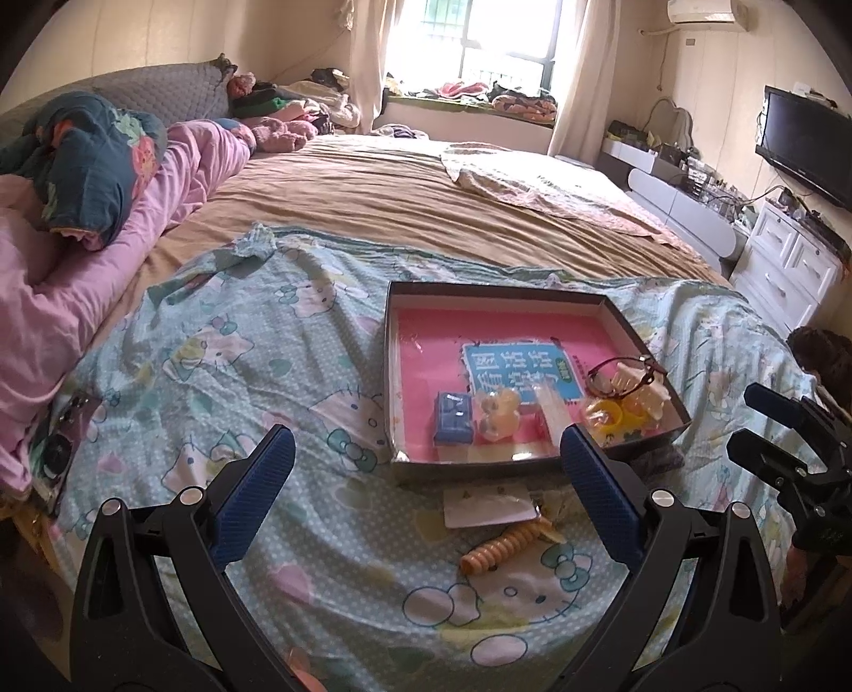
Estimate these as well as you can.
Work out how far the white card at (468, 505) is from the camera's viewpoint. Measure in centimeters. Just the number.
21.0
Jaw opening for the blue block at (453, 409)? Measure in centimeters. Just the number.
2.9
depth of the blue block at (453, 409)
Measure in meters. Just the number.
0.257
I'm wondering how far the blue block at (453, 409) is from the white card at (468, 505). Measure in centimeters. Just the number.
7.8
